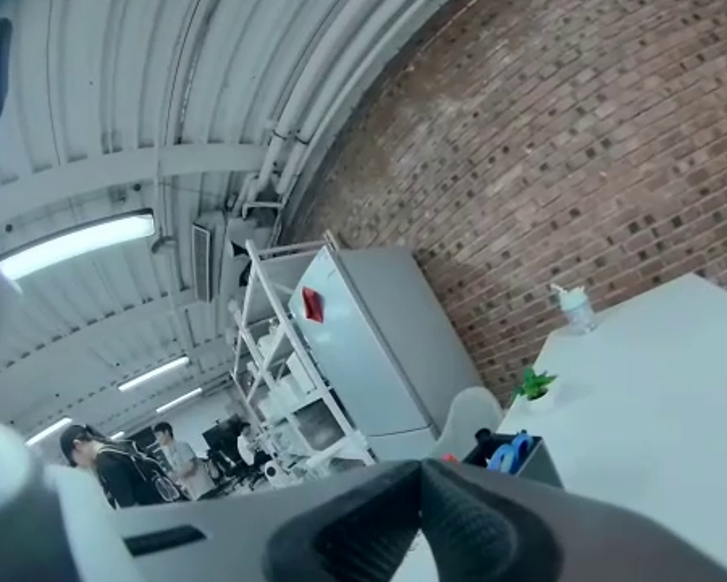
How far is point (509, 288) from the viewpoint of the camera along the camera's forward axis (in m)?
1.049

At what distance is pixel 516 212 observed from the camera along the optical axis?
0.967 meters

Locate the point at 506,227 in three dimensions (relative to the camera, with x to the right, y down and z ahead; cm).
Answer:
(64.9, -32.3, 101.5)

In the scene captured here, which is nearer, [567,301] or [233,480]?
[567,301]

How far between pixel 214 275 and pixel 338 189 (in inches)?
67.56

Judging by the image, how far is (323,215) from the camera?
201.2 cm

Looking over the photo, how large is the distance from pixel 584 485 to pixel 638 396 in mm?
208

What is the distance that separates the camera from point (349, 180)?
1.719 metres

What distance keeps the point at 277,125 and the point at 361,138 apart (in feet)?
1.771

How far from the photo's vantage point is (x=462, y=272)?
122.5 centimetres

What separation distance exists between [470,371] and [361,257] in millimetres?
806

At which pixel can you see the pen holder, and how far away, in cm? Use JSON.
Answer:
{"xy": [519, 451], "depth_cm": 18.1}

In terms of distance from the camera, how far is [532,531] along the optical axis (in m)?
0.036

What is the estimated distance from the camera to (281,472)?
3.284 m

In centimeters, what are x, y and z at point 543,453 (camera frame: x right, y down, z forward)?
(18.7, 17.1, 17.6)

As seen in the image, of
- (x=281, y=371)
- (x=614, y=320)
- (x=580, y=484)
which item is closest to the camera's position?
(x=580, y=484)

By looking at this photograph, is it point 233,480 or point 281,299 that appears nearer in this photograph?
point 281,299

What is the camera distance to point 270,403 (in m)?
2.257
